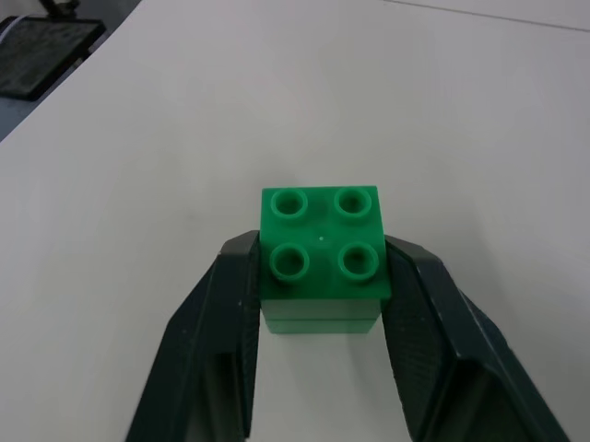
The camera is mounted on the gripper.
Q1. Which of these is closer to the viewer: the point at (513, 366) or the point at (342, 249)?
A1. The point at (513, 366).

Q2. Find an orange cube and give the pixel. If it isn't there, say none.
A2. none

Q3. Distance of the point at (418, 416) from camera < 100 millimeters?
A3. Yes.

